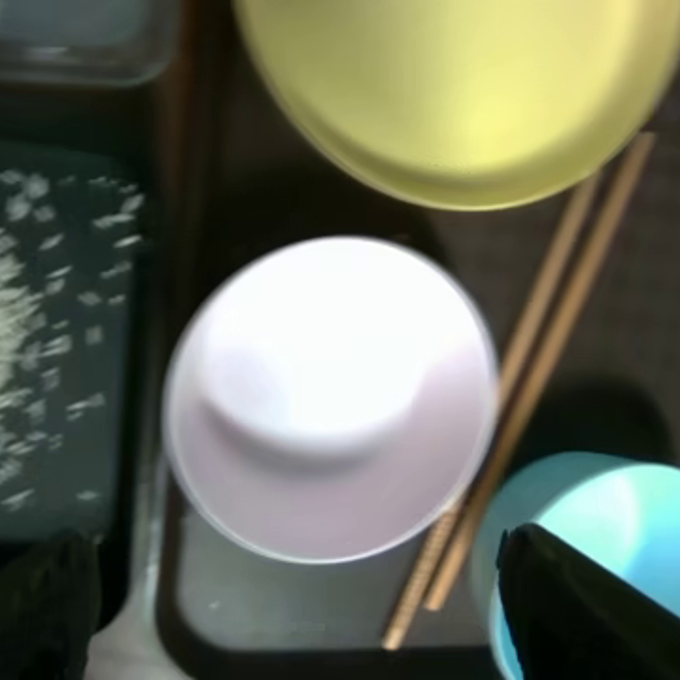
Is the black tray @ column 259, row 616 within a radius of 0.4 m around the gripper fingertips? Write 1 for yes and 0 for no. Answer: 1
